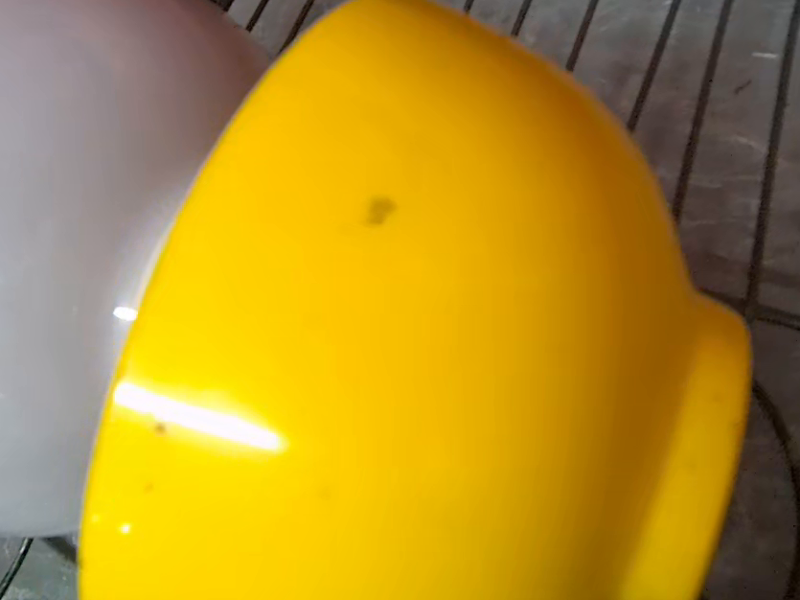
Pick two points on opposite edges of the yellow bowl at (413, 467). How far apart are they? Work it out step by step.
Real size ≈ 6.4 cm
Edges: (142, 302), (722, 516)
Size in the image = √((722 - 142)² + (516 - 302)²) = 618 px
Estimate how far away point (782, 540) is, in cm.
13.5
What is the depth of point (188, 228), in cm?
6.5
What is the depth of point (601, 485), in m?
0.065
